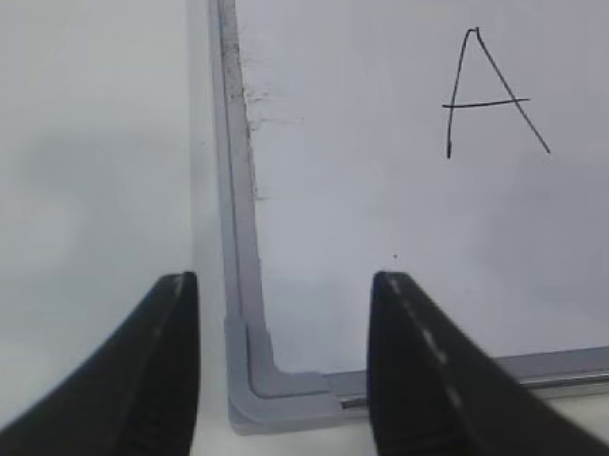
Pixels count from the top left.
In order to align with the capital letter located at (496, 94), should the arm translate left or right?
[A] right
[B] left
A
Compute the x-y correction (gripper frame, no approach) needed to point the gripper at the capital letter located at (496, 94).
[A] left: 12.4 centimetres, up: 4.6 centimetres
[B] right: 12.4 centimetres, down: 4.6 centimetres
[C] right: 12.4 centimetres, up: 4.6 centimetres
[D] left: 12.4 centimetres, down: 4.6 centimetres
B
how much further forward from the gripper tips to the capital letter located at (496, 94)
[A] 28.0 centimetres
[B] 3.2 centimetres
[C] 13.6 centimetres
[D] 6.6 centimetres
A
